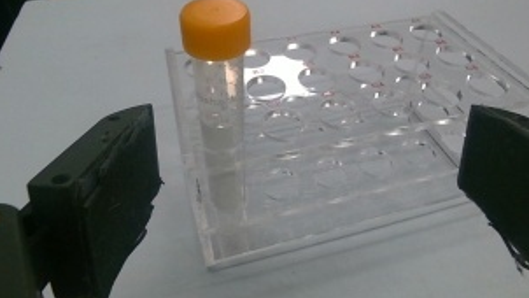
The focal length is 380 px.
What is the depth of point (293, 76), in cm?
17.5
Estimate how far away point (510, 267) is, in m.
0.18
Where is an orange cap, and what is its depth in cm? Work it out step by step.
Position in the image: (214, 16)
Edge pixels: (181, 28), (249, 28)
Span in pixels = 249 - 181 = 68 px
True span ≈ 2.0 cm
Depth = focal length * true span / span in pixels = 380 * 2.0 / 68 = 11.2 cm
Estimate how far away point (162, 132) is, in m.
0.25
